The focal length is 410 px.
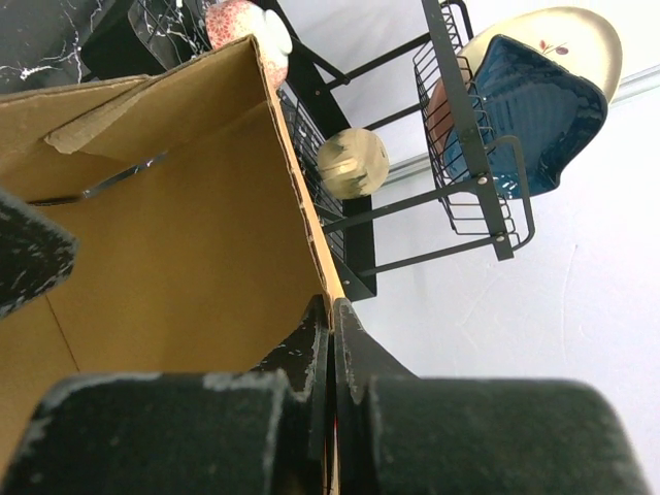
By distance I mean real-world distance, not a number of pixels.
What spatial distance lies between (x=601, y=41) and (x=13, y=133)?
493 mm

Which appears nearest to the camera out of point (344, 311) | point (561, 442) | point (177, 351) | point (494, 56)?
point (561, 442)

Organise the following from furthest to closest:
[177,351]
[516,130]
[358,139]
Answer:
[358,139]
[516,130]
[177,351]

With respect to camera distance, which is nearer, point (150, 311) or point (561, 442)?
point (561, 442)

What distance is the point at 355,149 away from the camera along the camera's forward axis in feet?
1.866

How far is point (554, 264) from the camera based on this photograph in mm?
582

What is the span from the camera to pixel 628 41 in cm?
58.3

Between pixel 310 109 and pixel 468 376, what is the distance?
1.495 ft

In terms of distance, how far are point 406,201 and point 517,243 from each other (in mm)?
177

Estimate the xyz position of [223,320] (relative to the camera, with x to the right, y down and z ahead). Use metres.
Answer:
(-0.052, 0.032, 0.189)

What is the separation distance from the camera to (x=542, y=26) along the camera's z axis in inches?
15.31

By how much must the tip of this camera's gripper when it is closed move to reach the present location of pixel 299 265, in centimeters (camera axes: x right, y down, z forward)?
(-1.3, -1.4, 2.3)

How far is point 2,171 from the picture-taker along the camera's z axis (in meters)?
0.142

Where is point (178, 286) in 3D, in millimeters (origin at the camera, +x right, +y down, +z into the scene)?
(-75, 17, 195)

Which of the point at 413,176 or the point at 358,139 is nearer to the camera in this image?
the point at 358,139

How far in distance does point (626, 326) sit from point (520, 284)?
138mm

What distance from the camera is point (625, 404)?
469 mm

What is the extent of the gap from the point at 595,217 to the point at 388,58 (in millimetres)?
377

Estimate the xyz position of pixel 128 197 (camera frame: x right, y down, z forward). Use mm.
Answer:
(-99, -26, 192)

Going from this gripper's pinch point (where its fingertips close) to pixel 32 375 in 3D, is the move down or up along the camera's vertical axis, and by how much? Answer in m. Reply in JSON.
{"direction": "down", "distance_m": 0.044}

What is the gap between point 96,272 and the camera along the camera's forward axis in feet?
0.656

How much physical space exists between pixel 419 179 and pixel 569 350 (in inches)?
15.95

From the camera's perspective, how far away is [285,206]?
0.170 meters

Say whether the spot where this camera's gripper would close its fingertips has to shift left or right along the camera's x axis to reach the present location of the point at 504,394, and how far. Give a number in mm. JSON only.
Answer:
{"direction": "right", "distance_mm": 16}

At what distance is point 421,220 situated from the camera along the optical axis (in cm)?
73.2

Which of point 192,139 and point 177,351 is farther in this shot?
point 177,351

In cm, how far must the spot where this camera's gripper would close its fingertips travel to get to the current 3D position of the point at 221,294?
6.5
